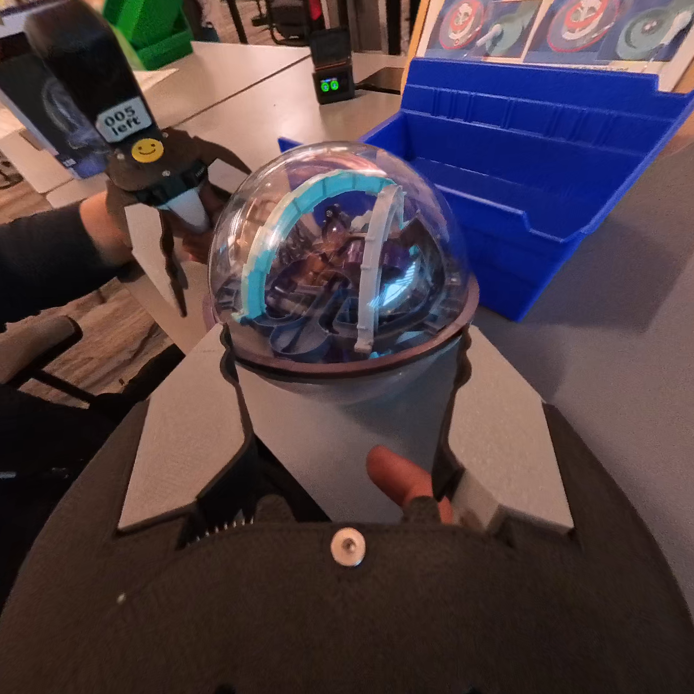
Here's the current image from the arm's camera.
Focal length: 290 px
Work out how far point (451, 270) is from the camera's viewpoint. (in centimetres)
~13.9 centimetres

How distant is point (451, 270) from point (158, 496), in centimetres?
~13.7 centimetres

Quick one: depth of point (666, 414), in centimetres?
~19.5 centimetres

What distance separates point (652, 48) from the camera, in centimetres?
~25.5 centimetres

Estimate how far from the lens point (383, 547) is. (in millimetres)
~50 millimetres

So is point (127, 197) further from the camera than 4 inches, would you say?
yes

